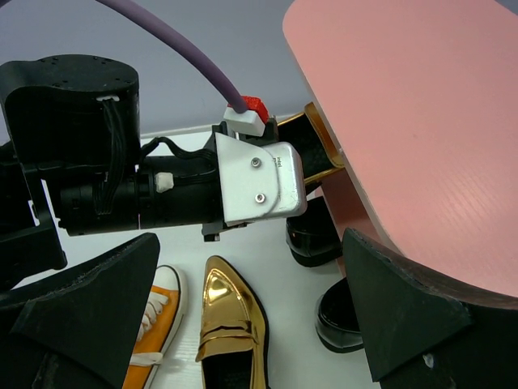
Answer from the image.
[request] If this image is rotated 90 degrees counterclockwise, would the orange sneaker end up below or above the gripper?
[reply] Below.
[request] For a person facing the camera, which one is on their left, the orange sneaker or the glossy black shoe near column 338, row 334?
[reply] The glossy black shoe.
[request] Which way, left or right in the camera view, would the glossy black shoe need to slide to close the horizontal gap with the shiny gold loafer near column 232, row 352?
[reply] Left.
